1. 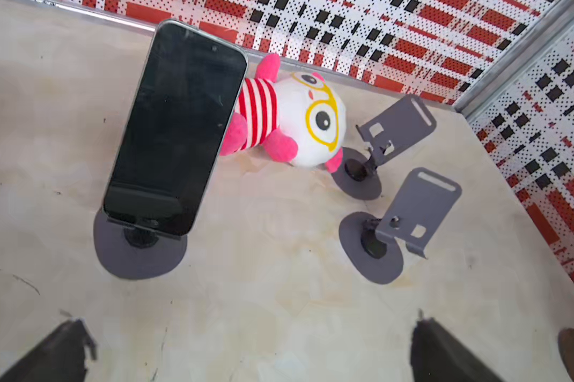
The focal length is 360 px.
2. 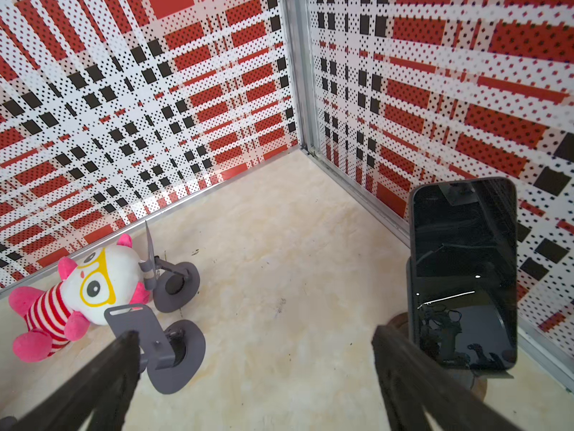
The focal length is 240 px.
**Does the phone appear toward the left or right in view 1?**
left

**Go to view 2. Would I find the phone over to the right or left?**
right

